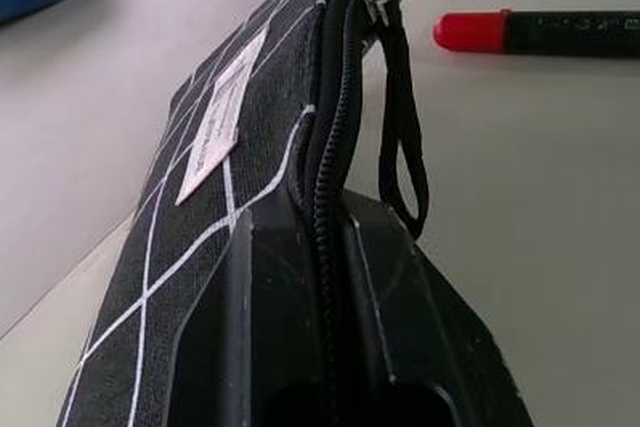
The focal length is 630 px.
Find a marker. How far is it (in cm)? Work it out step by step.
Pixel: (602, 34)
Edge pixels: (602, 12), (602, 58)
Apparent size = 58 - 12 = 46 px
Actual size ≈ 1.8 cm
Depth = focal length × actual size / apparent size = 630 × 1.8 / 46 = 24.7 cm
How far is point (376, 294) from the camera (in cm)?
6.8
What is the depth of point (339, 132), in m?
0.100
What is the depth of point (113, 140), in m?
0.281
